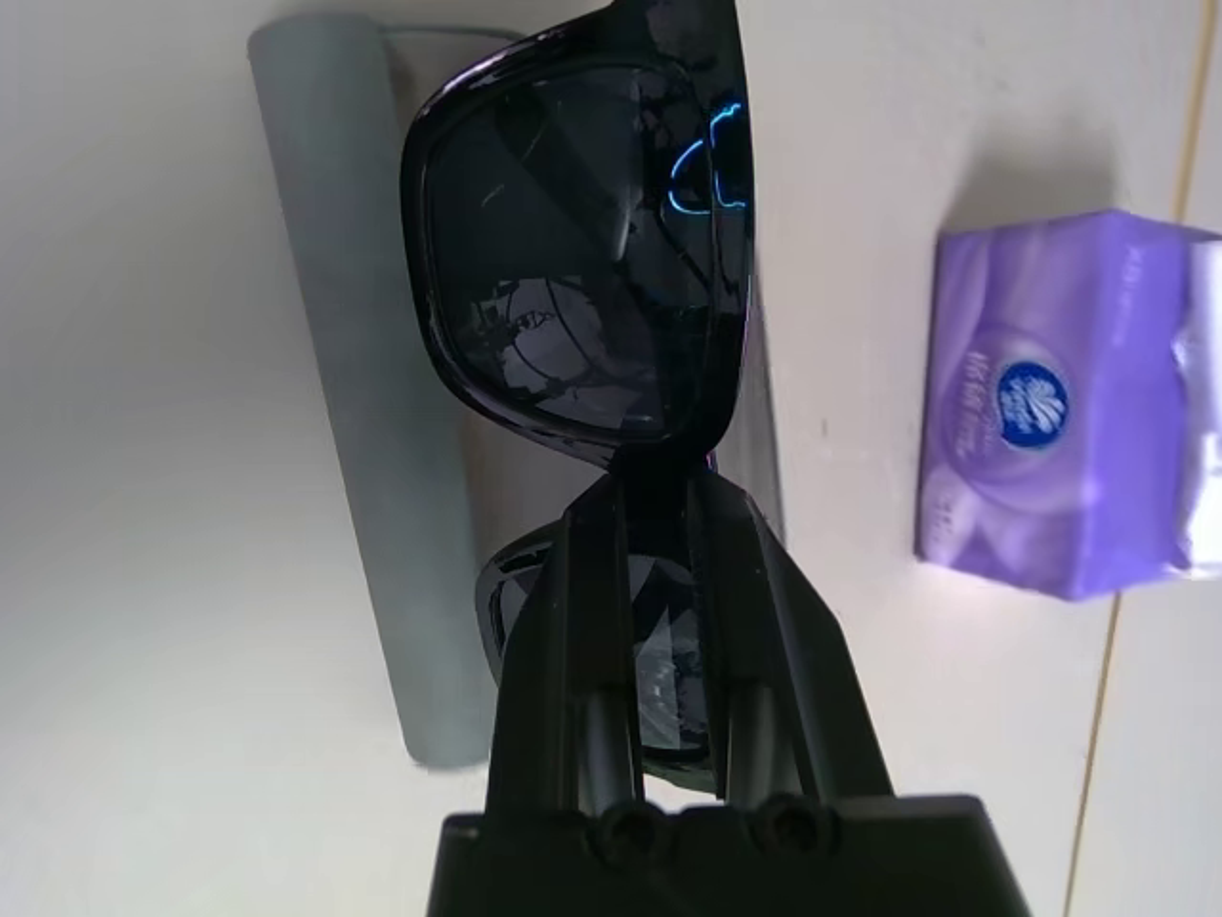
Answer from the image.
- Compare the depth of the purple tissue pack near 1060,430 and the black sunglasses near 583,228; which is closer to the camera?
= black sunglasses
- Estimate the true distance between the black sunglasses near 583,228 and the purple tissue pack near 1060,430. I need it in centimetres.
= 17.9
